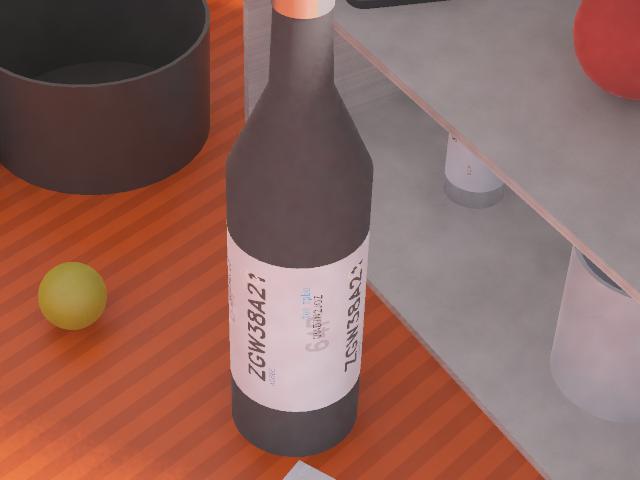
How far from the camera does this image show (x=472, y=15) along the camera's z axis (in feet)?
2.696

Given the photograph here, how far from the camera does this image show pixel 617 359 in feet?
2.539

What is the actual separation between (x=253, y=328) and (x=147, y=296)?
0.574 ft

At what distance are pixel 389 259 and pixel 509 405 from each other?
0.475ft

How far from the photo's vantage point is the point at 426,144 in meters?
1.004

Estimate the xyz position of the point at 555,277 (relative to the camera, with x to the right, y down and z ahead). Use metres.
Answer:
(0.157, 0.025, 0.900)

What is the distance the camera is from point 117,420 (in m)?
0.806

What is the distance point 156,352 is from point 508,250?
0.818ft

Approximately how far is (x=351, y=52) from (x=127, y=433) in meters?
0.345

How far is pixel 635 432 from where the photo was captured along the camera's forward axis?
31.53 inches

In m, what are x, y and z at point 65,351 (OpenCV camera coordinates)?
(-0.159, 0.070, 0.846)

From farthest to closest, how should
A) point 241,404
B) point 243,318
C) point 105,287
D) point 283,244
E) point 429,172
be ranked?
1. point 429,172
2. point 105,287
3. point 241,404
4. point 243,318
5. point 283,244

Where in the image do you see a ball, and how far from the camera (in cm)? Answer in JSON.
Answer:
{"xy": [72, 295], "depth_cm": 83.2}

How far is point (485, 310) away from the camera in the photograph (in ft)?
2.869

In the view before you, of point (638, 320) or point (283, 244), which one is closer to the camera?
point (283, 244)

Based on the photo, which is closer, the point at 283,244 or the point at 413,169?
the point at 283,244

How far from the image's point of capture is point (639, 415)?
2.627 feet

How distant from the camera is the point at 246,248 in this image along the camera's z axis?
694 millimetres
